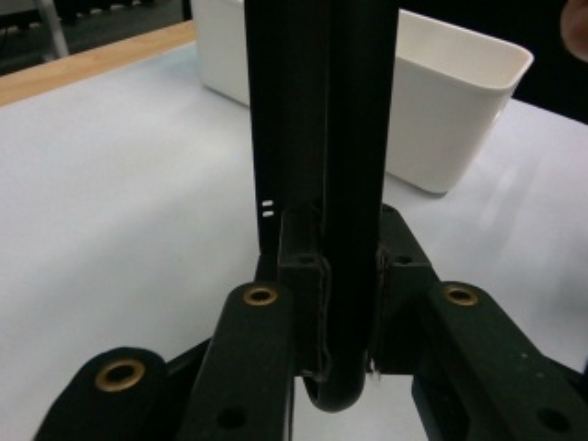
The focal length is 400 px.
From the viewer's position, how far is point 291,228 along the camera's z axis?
9.6cm

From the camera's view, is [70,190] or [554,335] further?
[70,190]

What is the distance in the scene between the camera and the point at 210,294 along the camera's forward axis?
0.747ft

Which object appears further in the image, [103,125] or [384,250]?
[103,125]

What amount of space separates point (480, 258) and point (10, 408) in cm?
27.4

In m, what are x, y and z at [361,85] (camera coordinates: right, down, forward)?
(0.011, -0.022, 0.066)

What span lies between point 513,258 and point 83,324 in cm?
26.9

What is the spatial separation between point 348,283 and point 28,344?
0.622ft

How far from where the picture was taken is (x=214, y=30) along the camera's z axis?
341 mm

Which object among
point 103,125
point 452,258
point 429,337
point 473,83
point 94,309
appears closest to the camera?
point 429,337

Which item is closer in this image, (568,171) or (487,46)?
(487,46)

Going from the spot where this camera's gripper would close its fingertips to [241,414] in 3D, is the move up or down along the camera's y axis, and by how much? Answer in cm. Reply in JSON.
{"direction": "down", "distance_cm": 1.7}

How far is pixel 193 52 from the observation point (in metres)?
0.456

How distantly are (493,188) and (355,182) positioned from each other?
29.6 cm

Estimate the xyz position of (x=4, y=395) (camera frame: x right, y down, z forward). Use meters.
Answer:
(-0.130, 0.079, 0.179)

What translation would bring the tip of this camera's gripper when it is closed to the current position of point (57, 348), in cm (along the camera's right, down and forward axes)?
(-12.8, 5.5, 8.4)

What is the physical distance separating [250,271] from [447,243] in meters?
0.137

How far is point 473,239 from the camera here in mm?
280

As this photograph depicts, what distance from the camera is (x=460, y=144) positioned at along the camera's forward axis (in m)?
0.272

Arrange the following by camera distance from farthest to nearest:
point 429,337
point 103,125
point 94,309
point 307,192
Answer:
point 103,125 > point 94,309 > point 307,192 > point 429,337

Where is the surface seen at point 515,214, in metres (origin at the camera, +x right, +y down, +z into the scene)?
(0.171, -0.005, 0.304)

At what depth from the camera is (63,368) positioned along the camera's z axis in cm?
19.0

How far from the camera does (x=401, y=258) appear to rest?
8.0 centimetres

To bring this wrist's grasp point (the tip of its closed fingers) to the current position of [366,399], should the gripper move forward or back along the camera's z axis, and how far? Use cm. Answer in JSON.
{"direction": "forward", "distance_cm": 8.0}

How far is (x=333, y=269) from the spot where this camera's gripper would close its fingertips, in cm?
3.3

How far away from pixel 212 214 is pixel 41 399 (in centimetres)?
13.9

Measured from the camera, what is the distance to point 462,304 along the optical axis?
70mm
